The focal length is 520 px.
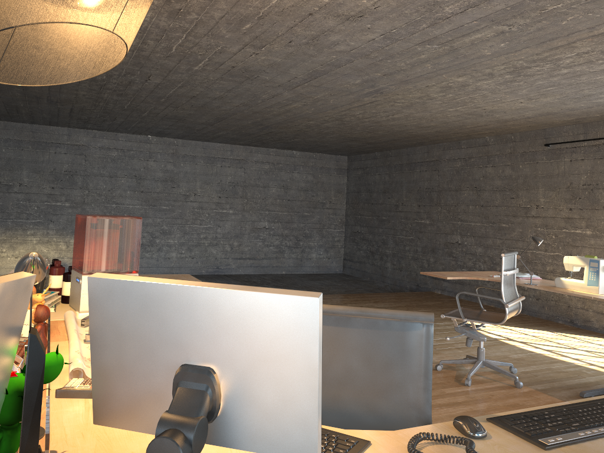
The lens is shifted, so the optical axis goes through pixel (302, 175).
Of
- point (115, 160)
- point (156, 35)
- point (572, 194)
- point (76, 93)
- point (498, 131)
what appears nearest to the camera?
point (156, 35)

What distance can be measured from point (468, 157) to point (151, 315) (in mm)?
7838

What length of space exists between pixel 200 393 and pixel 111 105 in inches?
255

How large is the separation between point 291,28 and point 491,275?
3059mm

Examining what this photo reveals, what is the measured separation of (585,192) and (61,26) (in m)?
6.43

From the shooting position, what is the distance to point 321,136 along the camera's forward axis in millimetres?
8750

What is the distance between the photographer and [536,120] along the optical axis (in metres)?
6.46

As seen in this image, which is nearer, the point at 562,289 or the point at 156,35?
the point at 156,35

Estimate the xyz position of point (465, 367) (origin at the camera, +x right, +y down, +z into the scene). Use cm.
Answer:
(140, 163, 445)

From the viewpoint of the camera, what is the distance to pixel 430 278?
886 centimetres

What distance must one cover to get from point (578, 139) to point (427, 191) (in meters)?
2.94

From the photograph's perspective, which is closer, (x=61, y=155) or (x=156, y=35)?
(x=156, y=35)

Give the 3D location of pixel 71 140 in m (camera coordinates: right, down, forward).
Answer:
(-4.08, -0.63, 9.21)

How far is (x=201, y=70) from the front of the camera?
4.83 metres

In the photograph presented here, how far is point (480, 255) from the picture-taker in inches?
310

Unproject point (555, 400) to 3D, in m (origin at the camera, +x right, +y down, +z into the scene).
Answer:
(1.81, 1.61, 3.72)

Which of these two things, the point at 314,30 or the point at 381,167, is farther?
the point at 381,167

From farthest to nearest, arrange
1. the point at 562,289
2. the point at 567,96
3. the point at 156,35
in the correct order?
the point at 567,96, the point at 562,289, the point at 156,35

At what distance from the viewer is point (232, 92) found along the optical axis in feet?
18.8

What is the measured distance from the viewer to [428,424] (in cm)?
137

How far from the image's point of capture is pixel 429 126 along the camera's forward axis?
7.25 m

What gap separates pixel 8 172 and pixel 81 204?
1.27 meters

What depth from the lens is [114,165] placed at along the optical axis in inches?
374
